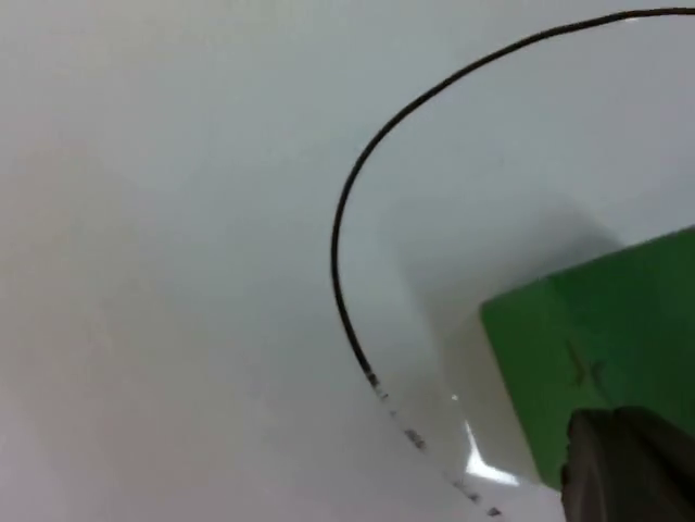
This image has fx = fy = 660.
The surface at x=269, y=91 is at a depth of 18.5 cm.
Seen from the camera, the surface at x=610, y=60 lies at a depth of 19.5 cm.
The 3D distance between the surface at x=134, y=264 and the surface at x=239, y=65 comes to 6.2 cm.
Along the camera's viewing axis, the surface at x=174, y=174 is 17.9 cm out.
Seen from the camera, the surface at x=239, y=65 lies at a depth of 18.5 cm.
